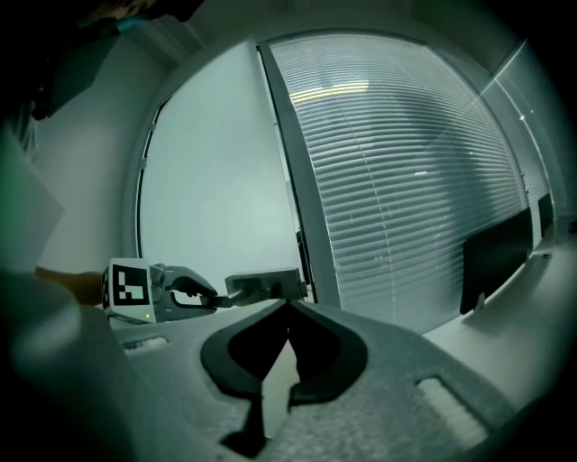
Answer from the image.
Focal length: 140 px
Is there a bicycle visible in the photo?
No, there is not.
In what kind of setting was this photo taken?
An indoor room.
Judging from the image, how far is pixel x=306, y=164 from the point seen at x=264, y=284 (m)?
0.294
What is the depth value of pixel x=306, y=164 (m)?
0.325
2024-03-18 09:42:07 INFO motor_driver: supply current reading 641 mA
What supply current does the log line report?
The log line reports a supply current of 641 mA.
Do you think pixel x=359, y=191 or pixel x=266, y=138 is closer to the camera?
pixel x=359, y=191
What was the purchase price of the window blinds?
The photo cannot show that.
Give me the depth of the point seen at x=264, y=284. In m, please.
0.241
